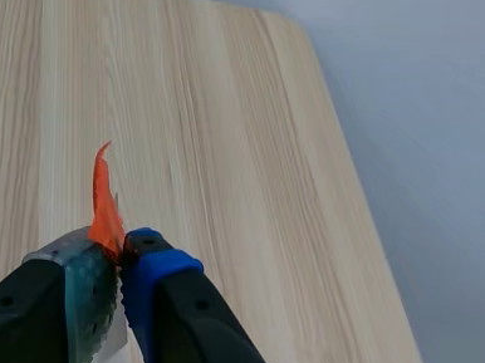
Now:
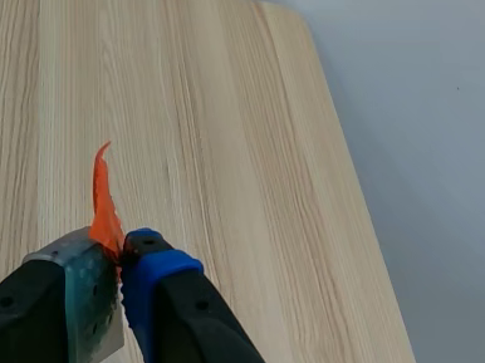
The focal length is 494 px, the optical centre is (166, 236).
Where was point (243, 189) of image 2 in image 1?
[246, 191]
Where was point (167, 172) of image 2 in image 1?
[170, 174]
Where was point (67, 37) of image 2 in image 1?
[69, 40]
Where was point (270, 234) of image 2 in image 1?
[274, 237]
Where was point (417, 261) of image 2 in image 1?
[419, 272]
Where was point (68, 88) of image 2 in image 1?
[70, 90]
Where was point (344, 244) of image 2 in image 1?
[349, 248]
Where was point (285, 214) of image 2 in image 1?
[289, 217]
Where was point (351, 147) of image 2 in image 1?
[351, 156]
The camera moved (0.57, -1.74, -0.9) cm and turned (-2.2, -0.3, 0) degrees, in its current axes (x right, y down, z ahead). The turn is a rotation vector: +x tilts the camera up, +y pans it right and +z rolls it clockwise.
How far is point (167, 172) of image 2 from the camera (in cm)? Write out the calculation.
Match in image 1: (170, 174)
Lens distortion: small
Without the rotation = (170, 174) rotated by (2.2, 0.3, 0) degrees = (173, 155)
Disparity in y = 155 - 172 = -17 px
Pixels from centre = 155 - 236 = -81 px
Depth = (focal length · move down - pixels from centre · move ahead) / disparity = (494 · (-1.74) - (-81) · (-0.9)) / (-17) = (-859.56 - 72.9) / (-17) = -932.46 / (-17) = 54.9 cm
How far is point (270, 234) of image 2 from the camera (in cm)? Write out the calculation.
Match in image 1: (274, 237)
Lens distortion: small
Without the rotation = (274, 237) rotated by (2.2, 0.3, 0) degrees = (277, 218)
Disparity in y = 218 - 234 = -16 px
Pixels from centre = 218 - 236 = -18 px
Depth = (focal length · move down - pixels from centre · move ahead) / disparity = (494 · (-1.74) - (-18) · (-0.9)) / (-16) = (-859.56 - 16.2) / (-16) = -875.76 / (-16) = 54.7 cm
